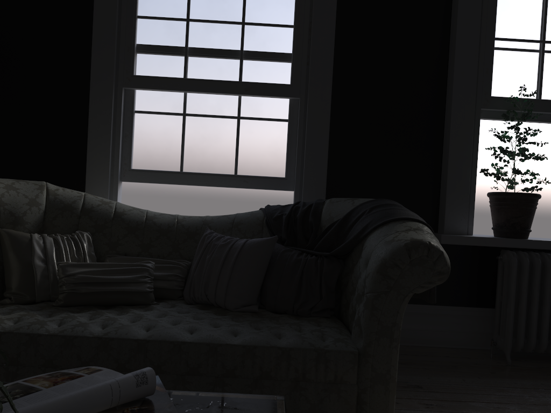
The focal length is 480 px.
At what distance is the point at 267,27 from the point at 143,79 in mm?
1040

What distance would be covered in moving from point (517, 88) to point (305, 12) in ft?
5.76

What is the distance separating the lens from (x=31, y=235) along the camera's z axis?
2789 millimetres

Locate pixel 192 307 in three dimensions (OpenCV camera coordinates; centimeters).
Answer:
(-47, 52, 271)

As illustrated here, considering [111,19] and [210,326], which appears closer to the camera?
[210,326]

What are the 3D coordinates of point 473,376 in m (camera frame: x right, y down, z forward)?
(1.31, 1.07, 3.16)

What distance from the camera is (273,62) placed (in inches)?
146

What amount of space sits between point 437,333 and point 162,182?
2490 mm

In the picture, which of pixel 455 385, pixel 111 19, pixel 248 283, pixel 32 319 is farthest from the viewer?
pixel 111 19

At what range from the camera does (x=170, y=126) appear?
3754mm

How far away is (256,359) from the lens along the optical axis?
215 cm

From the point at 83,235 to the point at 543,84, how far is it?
3568 millimetres

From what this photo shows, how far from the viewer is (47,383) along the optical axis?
0.99m

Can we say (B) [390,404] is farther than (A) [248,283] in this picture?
No

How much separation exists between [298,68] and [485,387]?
2.58 meters

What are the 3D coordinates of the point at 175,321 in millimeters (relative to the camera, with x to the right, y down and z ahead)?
(-508, 539, 2429)

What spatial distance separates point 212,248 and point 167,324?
0.63 meters

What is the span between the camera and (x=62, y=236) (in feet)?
9.44

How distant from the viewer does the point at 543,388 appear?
9.89 feet

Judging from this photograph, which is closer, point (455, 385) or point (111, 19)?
point (455, 385)

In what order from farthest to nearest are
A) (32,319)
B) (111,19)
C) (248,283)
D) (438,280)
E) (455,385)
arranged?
(111,19) → (455,385) → (248,283) → (32,319) → (438,280)

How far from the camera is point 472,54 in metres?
3.66

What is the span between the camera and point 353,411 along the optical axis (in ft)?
7.12
